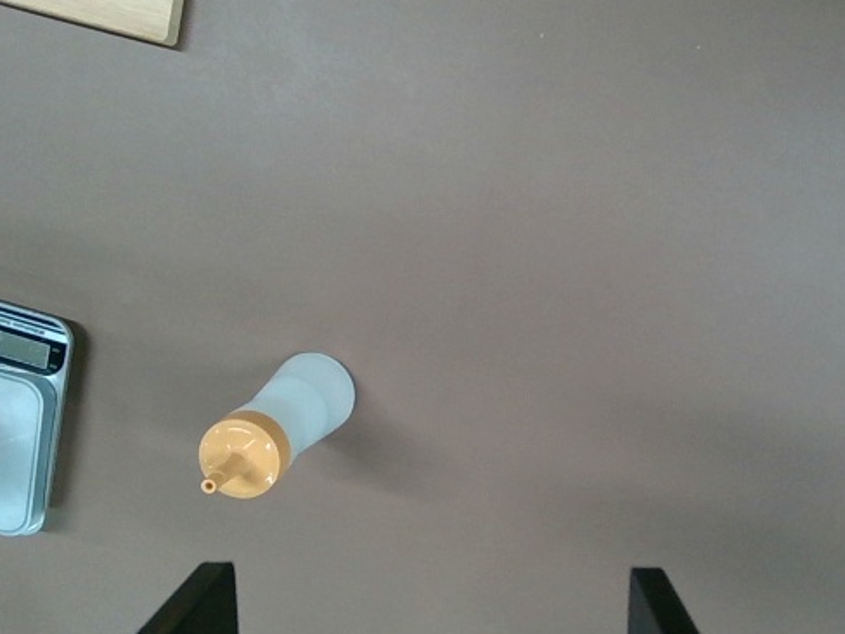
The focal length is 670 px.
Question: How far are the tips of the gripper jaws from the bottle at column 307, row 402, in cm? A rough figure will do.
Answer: 35

